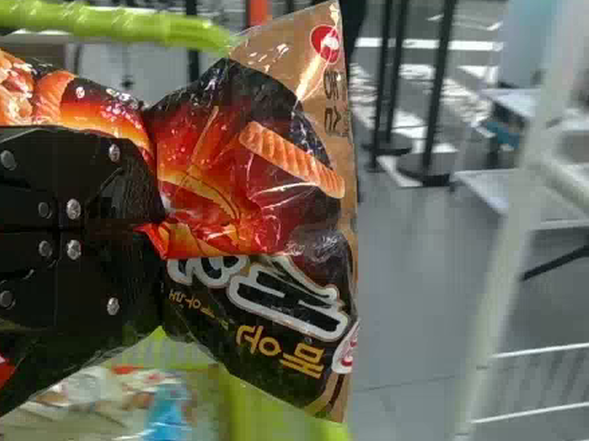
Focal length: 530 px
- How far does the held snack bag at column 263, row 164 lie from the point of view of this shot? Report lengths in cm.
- 17.5 centimetres
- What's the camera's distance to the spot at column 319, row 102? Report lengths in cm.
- 18.2 centimetres
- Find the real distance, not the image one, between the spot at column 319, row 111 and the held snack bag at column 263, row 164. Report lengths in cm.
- 2.7 centimetres
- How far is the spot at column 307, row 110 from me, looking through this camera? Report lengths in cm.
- 18.0 centimetres
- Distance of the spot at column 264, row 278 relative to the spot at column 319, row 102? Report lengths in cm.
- 6.3 centimetres
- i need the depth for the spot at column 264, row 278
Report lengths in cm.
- 17.0 centimetres
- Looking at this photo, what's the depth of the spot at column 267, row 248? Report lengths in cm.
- 17.0 centimetres
